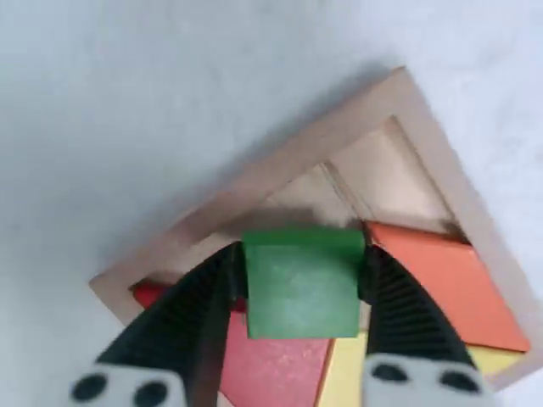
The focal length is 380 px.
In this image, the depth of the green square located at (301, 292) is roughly 0.118m.
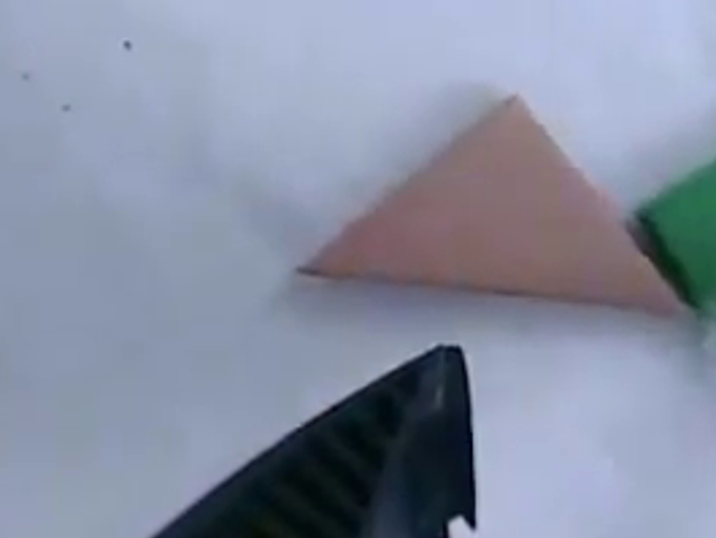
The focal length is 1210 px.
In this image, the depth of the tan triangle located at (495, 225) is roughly 0.149m.
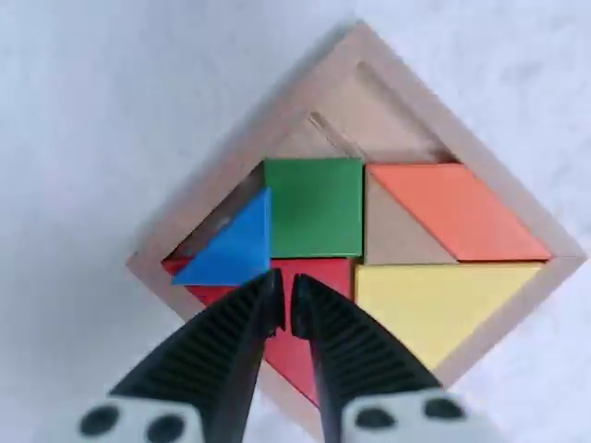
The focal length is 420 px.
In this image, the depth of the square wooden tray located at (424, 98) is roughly 0.142m.
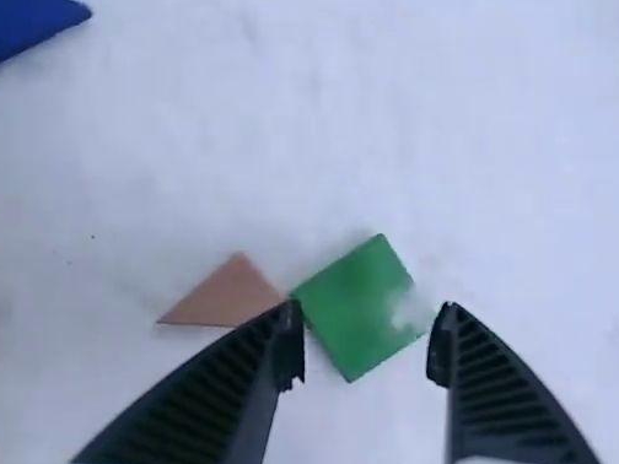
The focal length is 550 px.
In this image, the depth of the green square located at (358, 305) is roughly 0.178m.
